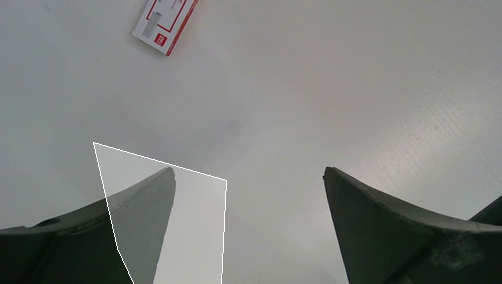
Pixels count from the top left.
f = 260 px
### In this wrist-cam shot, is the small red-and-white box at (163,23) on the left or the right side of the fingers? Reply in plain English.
I'm going with left.

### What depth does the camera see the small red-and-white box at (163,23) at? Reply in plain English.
Approximately 24.6 centimeters.

